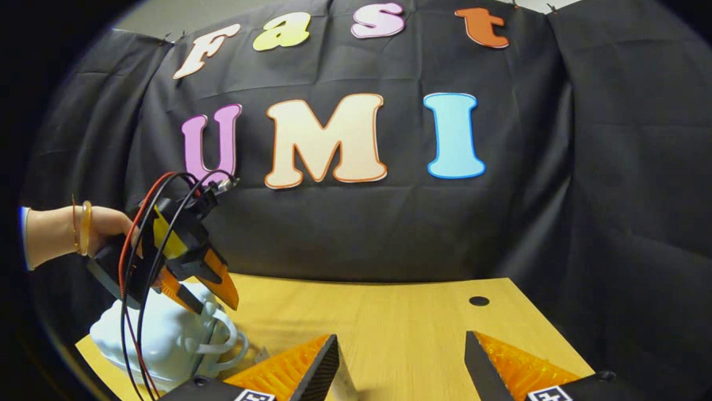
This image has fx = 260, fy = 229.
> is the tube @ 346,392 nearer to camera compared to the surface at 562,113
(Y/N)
Y.
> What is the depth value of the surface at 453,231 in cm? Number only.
69.1
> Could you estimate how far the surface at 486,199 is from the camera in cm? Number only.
67.7
